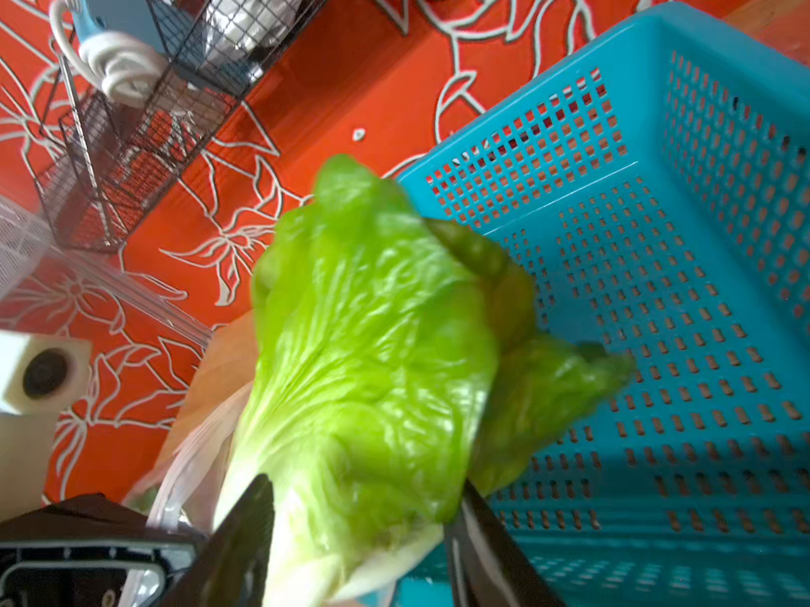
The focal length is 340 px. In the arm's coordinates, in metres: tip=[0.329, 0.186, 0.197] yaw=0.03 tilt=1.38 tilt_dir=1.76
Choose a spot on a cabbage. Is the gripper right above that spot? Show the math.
Cabbage: at (392, 304)
Going straight down, the gripper lands at: (362, 489)
Offset right in the picture ≈ 0.028 m
Offset up in the picture ≈ 0.034 m
Picture right, in the arm's axes = (cos(yaw), sin(yaw)) = (cos(0.03), sin(0.03)) = (1.000, 0.030)
Picture up, in the arm's axes = (-sin(yaw), cos(yaw)) = (-0.030, 1.000)
Move = offset right × picture right + offset up × picture up = 0.028 × (1.000, 0.030) + 0.034 × (-0.030, 1.000) = (0.027, 0.035) m
New position = tip + move = (0.329, 0.186) + (0.027, 0.035) = (0.356, 0.221) m
Distance to move = √(0.027² + 0.035²) = 0.044 m
Lined up (within 0.02 m)? 0.044 ≥ 0.02, so no
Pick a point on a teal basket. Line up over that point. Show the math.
Teal basket: at (659, 175)
Going straight down, the gripper lands at: (362, 489)
Offset right in the picture ≈ 0.185 m
Offset up in the picture ≈ 0.246 m
Picture right, in the arm's axes = (cos(yaw), sin(yaw)) = (cos(0.03), sin(0.03)) = (1.000, 0.030)
Picture up, in the arm's axes = (-sin(yaw), cos(yaw)) = (-0.030, 1.000)
Move = offset right × picture right + offset up × picture up = 0.185 × (1.000, 0.030) + 0.246 × (-0.030, 1.000) = (0.178, 0.252) m
New position = tip + move = (0.329, 0.186) + (0.178, 0.252) = (0.507, 0.438) m
Distance to move = √(0.178² + 0.252²) = 0.309 m
Lined up before the move (within 0.02 m)? 0.309 ≥ 0.02, so no
